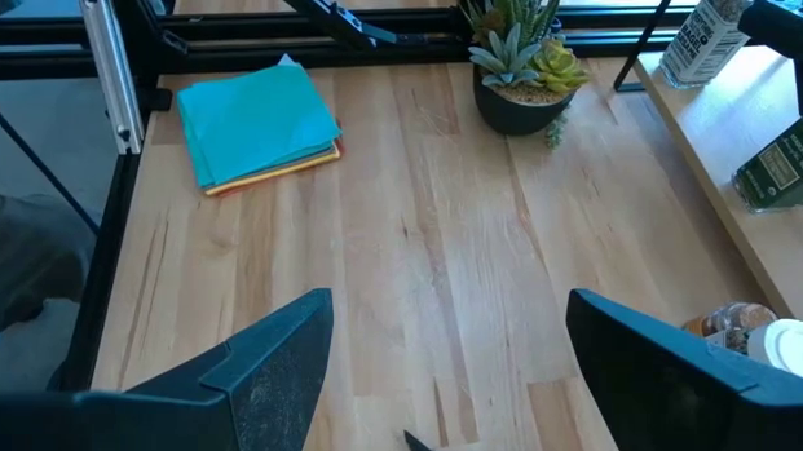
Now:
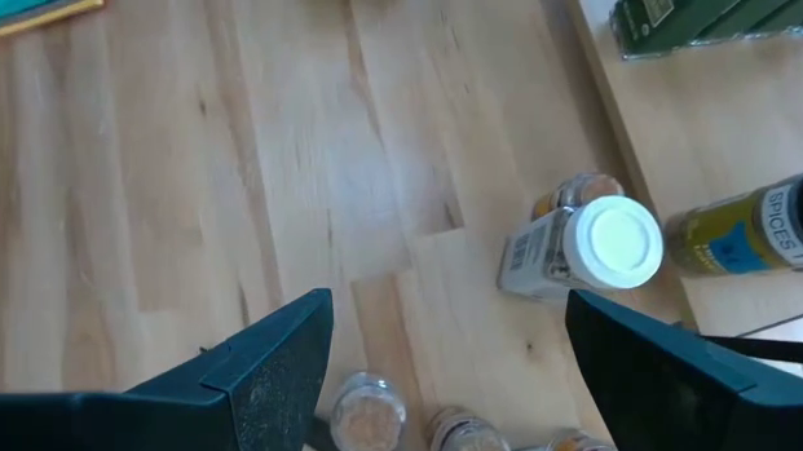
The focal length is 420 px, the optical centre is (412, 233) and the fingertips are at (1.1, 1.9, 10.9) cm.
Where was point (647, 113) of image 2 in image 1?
[781, 255]
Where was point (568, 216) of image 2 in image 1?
[744, 335]
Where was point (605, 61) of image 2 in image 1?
[735, 213]
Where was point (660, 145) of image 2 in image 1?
[799, 282]
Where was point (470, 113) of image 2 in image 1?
[615, 247]
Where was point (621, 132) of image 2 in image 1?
[759, 270]
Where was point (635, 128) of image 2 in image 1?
[773, 267]
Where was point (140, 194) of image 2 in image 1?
[357, 296]
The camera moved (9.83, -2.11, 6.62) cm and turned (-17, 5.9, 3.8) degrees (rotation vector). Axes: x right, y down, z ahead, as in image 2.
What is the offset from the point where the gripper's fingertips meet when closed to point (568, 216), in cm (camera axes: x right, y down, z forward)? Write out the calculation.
Same point in image 1: (744, 335)
Lens distortion: small
Corrected for the turn = (744, 335) rotated by (17, -5.9, -3.8) degrees = (675, 187)
Disparity in x = 675 - 568 = 107 px
Pixels from centre = 675 - 412 = 263 px
Depth = (focal length · move right - pixels from centre · move ahead) / disparity = (420 · 9.83 - 263 · 6.62) / 107 = (4128.6 - 1741.06) / 107 = 2387.54 / 107 = 22.3 cm
Right of the camera = (x - centre x) · depth / focal length = (568 - 412) · 22.3 / 420 = 8.3 cm
Down from the camera = (y - centre y) · depth / focal length = (216 - 233) · 22.3 / 420 = -0.9 cm
Offset = (right, down, depth) - fingertips = (8.3, -0.9, 22.3) - (1.1, 1.9, 10.9) = (7.2, -2.8, 11.4) cm
Between the fingers? no
